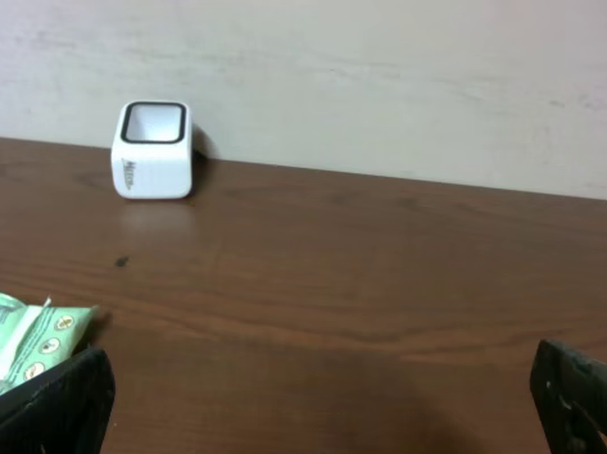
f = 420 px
- the pale green packet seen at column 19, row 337 lateral offset from the gripper axis: 192 mm left
- the pale green packet along-axis offset from fingertips: 141 mm
